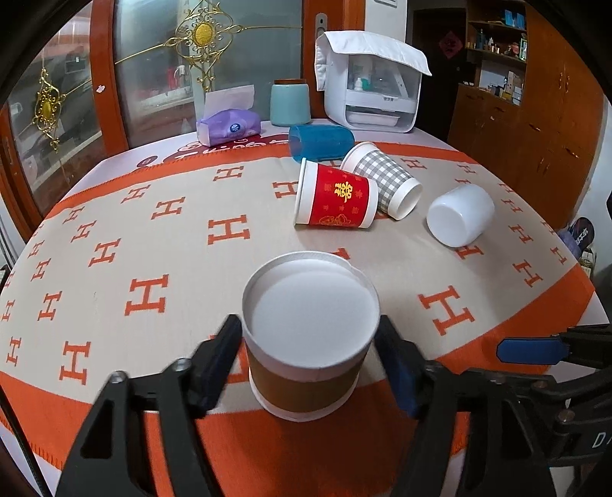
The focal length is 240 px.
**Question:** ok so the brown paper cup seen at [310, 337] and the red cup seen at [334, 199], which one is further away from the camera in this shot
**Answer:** the red cup

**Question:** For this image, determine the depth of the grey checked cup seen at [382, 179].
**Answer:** 0.237 metres

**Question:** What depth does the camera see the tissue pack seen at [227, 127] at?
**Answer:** 0.446 metres

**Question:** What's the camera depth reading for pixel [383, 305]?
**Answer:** 0.181 metres

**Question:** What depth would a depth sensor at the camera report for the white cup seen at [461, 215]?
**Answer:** 0.197 metres

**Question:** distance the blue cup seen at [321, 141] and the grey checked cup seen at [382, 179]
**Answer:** 0.165 metres

